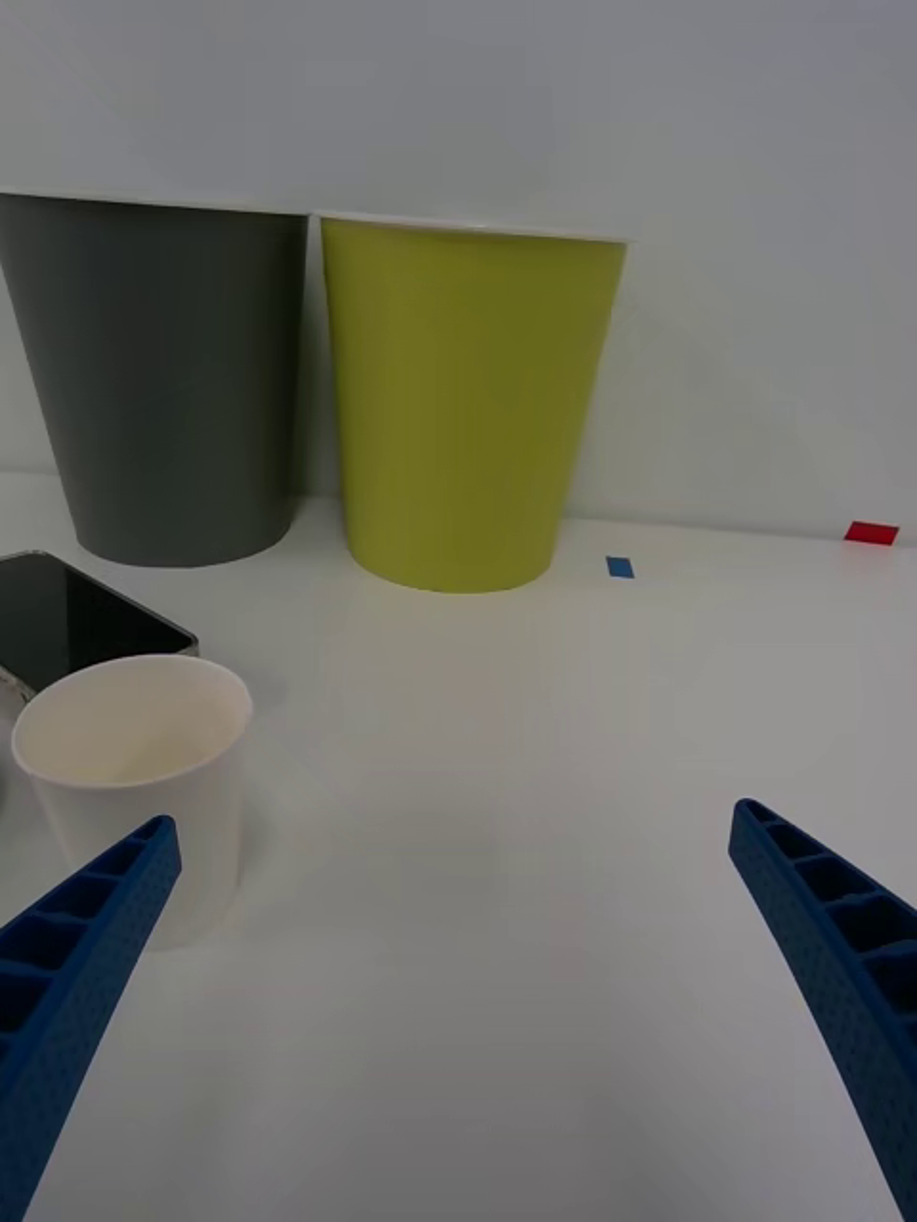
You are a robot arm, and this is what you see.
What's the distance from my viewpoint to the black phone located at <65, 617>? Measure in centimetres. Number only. 37.8
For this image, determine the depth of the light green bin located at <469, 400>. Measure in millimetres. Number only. 448
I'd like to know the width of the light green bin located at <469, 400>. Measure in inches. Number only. 6.5
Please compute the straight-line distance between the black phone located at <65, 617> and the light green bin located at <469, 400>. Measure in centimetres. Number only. 25.3
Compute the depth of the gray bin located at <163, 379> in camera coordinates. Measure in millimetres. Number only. 450
